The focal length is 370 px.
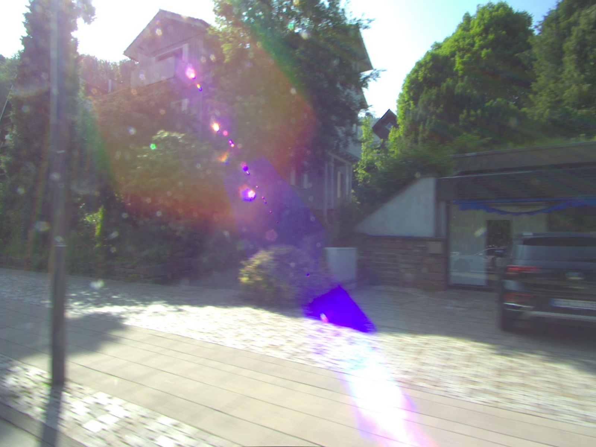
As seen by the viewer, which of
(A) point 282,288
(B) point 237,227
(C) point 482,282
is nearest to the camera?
(A) point 282,288

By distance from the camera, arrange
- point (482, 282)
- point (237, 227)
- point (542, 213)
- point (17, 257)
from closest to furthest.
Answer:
point (542, 213) → point (482, 282) → point (237, 227) → point (17, 257)

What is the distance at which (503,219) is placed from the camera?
1126 centimetres

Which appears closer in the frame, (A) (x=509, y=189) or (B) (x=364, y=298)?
(B) (x=364, y=298)

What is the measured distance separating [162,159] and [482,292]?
33.5 feet

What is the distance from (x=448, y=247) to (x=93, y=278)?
419 inches

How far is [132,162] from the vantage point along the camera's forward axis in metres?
14.7

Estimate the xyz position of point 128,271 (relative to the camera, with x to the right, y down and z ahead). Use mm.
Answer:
(-5131, 1395, 10818)

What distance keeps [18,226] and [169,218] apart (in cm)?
1052

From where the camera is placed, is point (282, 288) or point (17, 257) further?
point (17, 257)

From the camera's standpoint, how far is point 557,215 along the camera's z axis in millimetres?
10637

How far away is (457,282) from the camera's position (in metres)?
11.8

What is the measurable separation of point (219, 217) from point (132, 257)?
3087 mm

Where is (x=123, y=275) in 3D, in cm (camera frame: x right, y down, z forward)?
(-534, 153, 1089)

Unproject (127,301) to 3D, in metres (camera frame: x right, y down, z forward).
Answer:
(-3.67, 1.60, 7.65)

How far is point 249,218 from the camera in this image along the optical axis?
1392 centimetres

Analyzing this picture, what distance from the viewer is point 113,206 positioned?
1513cm

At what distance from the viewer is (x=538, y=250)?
18.0 ft

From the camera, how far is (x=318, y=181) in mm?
24196

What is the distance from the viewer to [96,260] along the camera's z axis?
465 inches

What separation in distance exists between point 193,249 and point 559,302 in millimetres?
9365

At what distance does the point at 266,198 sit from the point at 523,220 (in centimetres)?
1187

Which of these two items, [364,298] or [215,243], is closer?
[364,298]
